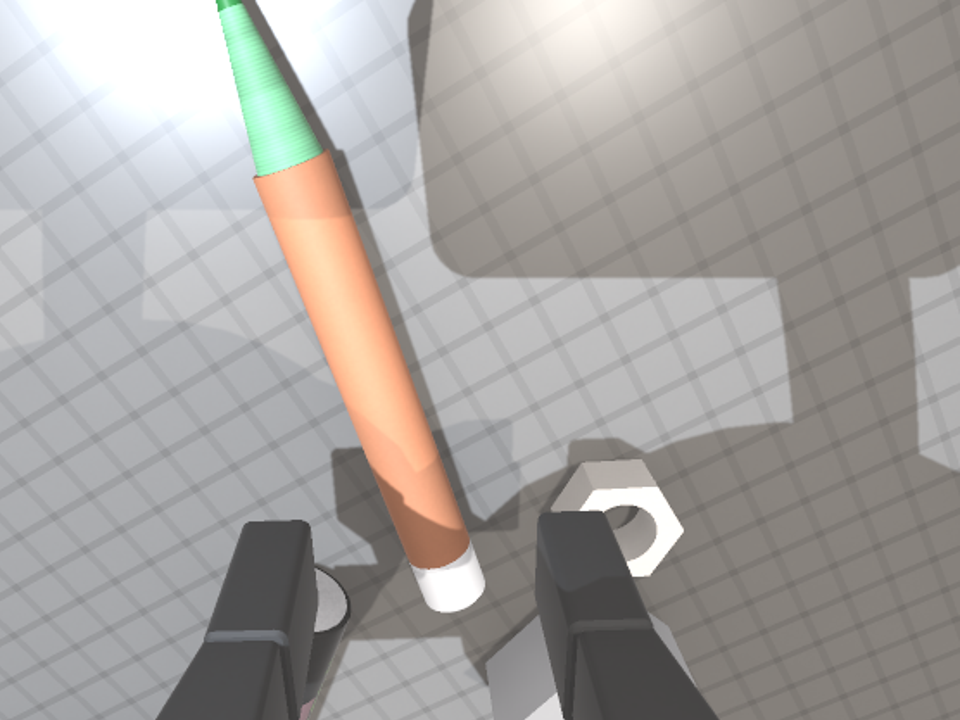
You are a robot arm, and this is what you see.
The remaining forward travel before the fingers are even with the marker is 23 millimetres.
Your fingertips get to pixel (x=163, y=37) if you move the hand 38 millimetres left, 68 millimetres up and 34 millimetres forward.
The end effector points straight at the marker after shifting 11 millimetres left and 28 millimetres up.
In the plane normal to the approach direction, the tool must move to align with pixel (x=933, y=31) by 75 millimetres right and 69 millimetres up.
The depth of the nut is 136 millimetres.
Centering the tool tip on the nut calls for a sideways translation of 35 millimetres right.
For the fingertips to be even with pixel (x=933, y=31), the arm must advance 36 millimetres.
